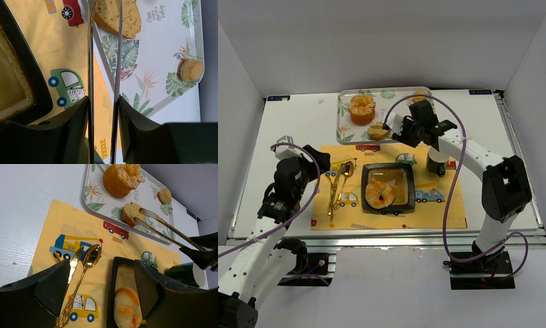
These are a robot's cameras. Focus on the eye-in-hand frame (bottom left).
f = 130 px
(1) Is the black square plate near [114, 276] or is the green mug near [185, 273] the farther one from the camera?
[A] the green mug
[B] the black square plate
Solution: A
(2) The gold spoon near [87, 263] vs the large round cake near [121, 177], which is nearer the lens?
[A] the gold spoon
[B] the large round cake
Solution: A
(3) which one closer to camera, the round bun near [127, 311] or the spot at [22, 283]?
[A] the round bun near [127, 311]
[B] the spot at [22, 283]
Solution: B
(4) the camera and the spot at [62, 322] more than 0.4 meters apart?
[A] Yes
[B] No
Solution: B
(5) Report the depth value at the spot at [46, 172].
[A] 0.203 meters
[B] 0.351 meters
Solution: B
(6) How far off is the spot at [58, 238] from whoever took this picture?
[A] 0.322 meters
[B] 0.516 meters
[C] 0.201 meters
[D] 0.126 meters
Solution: A
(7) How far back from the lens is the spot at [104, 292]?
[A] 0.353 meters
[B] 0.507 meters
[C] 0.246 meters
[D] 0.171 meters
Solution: A
